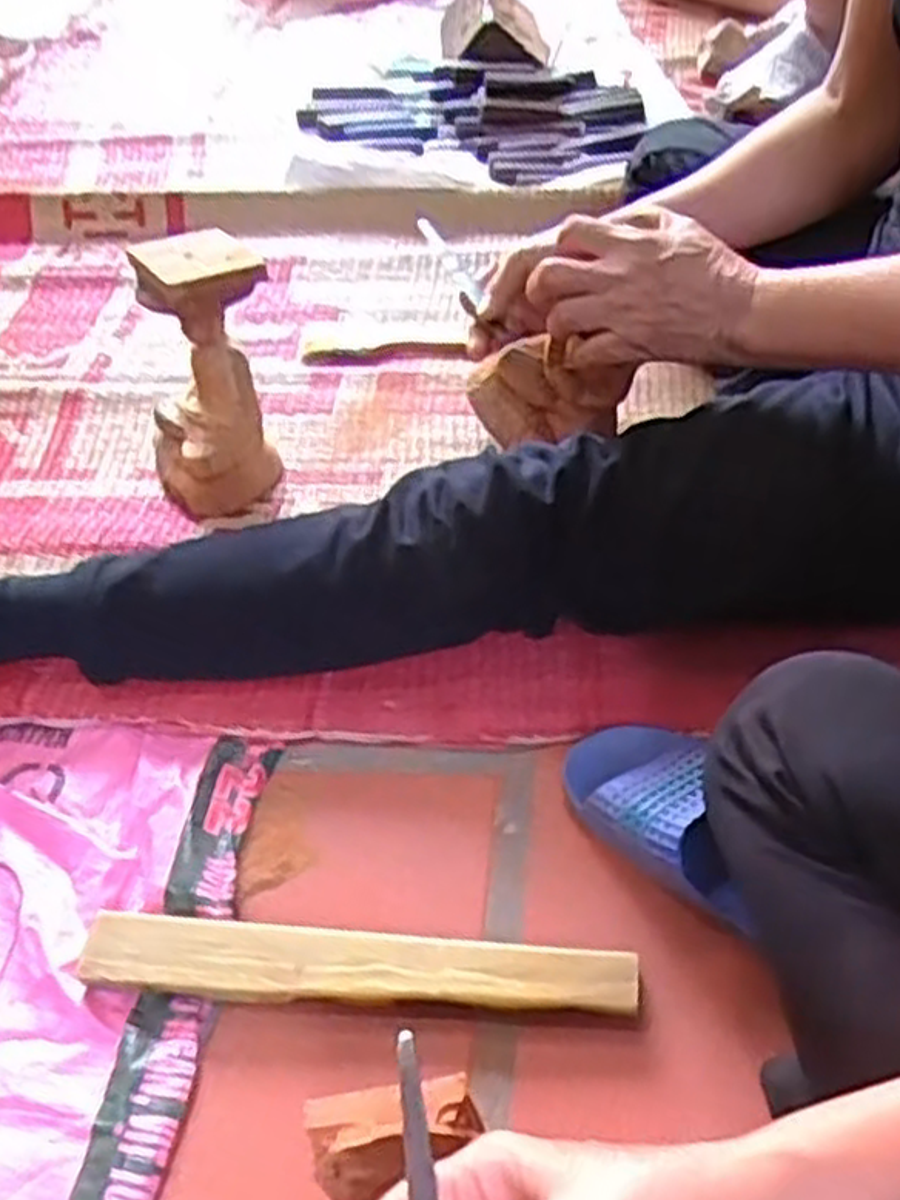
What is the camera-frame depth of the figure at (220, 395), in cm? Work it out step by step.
Edge pixels: (192, 232), (233, 520)
Actual size parallel to the image plane ≈ 21.2 cm
Size in the image = sqrt((233 - 192)^2 + (520 - 232)^2) = 291 px
Focal length ≈ 1050 px
Distance = focal length * actual size / size in the image = 1050 * 21.2 / 291 = 76.5 cm
